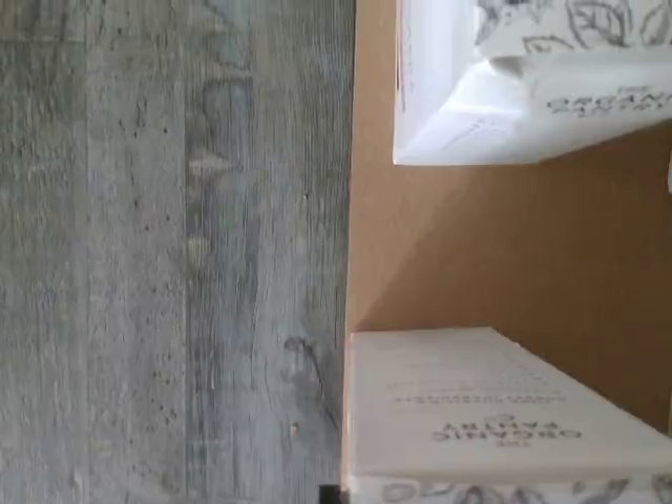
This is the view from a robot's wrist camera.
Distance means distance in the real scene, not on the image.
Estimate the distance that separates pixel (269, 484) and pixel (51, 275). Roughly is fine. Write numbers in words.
Seven inches.
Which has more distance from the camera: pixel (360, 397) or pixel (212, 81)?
Pixel (212, 81).
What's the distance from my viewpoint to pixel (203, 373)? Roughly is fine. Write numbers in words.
Fourteen inches.
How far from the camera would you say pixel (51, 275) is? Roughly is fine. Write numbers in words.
Fourteen inches.
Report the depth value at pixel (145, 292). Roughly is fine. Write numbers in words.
Fourteen inches.
